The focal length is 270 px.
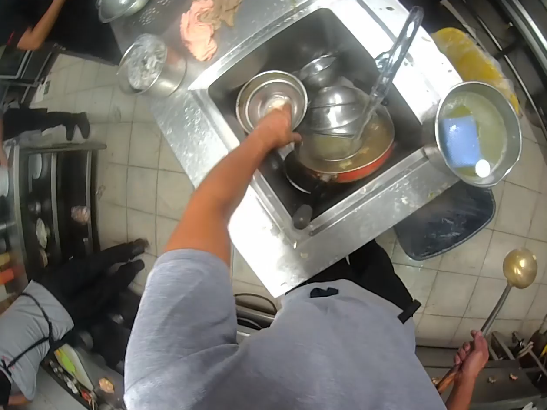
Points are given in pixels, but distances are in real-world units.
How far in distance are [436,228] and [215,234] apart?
0.95 meters

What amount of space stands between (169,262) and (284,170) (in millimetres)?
561

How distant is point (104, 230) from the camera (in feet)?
6.18

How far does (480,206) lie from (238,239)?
0.94m

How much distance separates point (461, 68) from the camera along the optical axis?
67.8cm

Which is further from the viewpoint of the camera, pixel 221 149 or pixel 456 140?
pixel 221 149

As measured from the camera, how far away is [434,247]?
84.9 cm

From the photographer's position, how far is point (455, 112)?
1.336 ft

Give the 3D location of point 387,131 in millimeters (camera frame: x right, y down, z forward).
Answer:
(324, -219, 710)

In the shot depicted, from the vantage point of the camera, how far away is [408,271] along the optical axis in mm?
1357

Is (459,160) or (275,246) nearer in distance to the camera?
(459,160)

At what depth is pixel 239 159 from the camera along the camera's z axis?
43.9cm

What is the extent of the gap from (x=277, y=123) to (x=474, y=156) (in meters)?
0.42

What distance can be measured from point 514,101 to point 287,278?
99.3 centimetres

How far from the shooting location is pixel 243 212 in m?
0.61

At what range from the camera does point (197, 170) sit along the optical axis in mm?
622

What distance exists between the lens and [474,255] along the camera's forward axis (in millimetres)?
1237

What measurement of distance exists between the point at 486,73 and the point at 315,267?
0.86 m

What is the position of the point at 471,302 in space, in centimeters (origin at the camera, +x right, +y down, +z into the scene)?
(126.8, 64.1, 130.6)

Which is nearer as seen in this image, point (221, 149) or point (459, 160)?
point (459, 160)

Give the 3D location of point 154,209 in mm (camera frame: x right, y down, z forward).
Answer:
(-828, 25, 1721)
